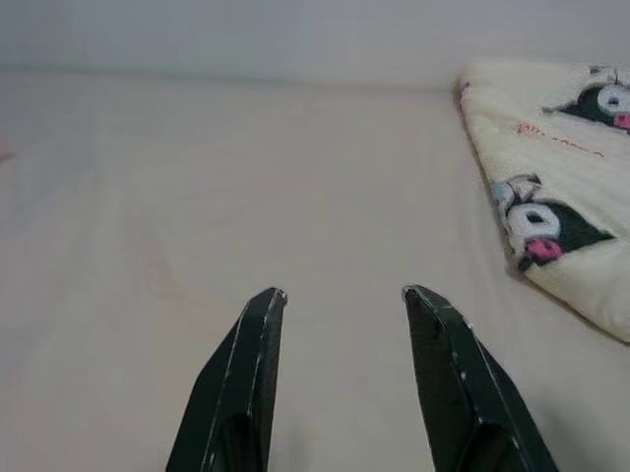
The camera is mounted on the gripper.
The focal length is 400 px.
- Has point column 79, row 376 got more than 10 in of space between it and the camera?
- yep
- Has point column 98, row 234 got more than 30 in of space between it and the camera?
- nope
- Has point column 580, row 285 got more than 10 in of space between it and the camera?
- yep
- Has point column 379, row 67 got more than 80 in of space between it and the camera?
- nope
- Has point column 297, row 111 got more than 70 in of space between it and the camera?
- nope
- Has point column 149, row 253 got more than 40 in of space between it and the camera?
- nope
